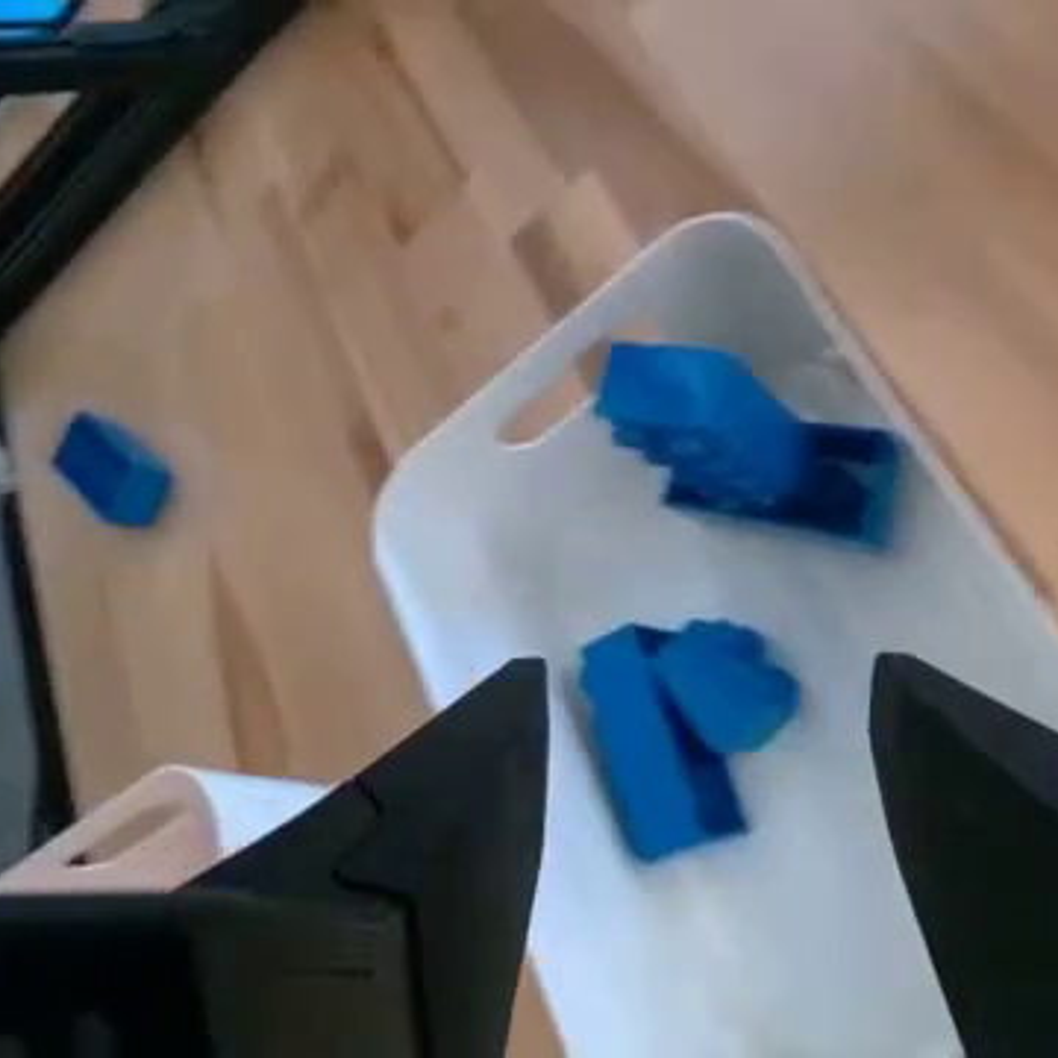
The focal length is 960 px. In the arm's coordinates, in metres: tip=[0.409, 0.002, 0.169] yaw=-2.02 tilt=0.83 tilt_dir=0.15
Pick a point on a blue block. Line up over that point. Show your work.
Blue block: at (104, 459)
Spot straight below the gripper: (1009, 766)
Gap right in the image ≈ -0.382 m
Gap up in the image ≈ 0.148 m
Image right, in the arm's axes = (cos(yaw), sin(yaw)) = (cos(-2.02), sin(-2.02)) = (-0.434, -0.901)
Image up, in the arm's axes = (-sin(yaw), cos(yaw)) = (0.901, -0.434)
Move = gap right · image right + gap up · image up = -0.382 · (-0.434, -0.901) + 0.148 · (0.901, -0.434) = (0.299, 0.280) m
Target = tip + move = (0.409, 0.002) + (0.299, 0.280) = (0.708, 0.282) m
Length of the move = √(0.299² + 0.280²) = 0.410 m
Lined up already (within 0.02 m)? 0.410 ≥ 0.02, so no
